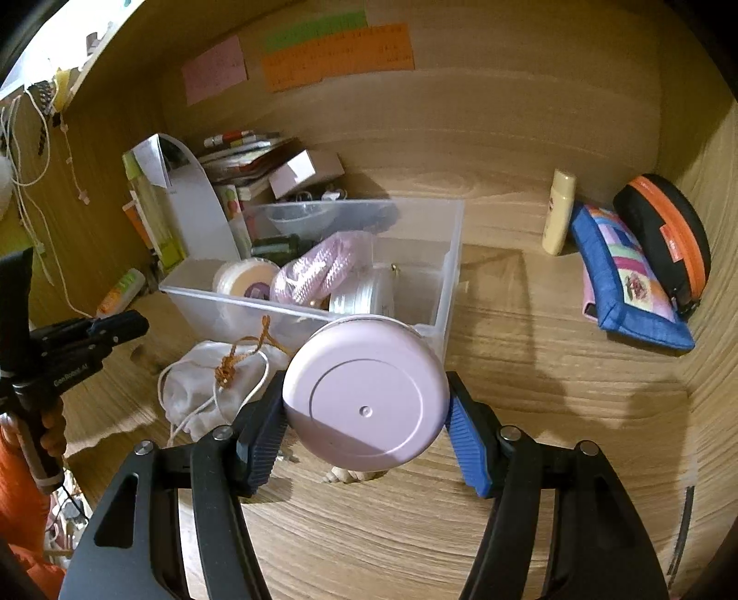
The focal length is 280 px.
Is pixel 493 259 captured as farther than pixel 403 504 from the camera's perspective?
Yes

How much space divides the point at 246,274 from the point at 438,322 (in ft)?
0.531

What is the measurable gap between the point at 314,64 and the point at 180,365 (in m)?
0.377

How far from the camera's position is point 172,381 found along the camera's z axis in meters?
0.175

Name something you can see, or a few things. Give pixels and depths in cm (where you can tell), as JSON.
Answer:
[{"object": "round pale pink jar", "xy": [365, 393], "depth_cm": 9.1}, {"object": "blue pouch", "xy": [627, 277]}, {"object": "orange-black case", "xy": [669, 236]}, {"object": "cream bottle", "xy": [559, 213], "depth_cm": 25.0}, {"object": "clear plastic bin", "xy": [443, 296]}]

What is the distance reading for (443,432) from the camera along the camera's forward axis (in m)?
0.170

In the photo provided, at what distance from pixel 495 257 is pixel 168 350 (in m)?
0.388

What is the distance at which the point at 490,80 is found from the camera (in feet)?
0.723

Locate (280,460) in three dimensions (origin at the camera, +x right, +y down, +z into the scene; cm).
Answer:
(-5.8, 10.6, 16.7)

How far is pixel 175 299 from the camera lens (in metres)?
0.225

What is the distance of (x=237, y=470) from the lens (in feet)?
0.200

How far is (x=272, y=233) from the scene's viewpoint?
13.48 inches

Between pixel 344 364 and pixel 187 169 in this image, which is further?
pixel 187 169

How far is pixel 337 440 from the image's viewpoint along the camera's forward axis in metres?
0.091

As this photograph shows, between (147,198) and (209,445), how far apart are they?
425mm

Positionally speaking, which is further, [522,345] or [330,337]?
[522,345]

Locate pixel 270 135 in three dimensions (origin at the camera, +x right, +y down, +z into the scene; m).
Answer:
(-0.136, -0.245, 0.341)

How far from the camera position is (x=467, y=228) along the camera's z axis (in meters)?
0.354
